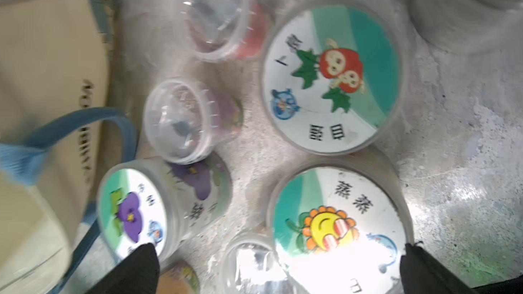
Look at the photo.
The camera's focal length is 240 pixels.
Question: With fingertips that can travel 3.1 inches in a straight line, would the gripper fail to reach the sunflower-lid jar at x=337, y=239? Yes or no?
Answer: No

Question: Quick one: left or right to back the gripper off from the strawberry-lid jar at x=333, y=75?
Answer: Left

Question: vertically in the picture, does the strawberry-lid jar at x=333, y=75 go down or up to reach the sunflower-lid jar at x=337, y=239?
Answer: Down

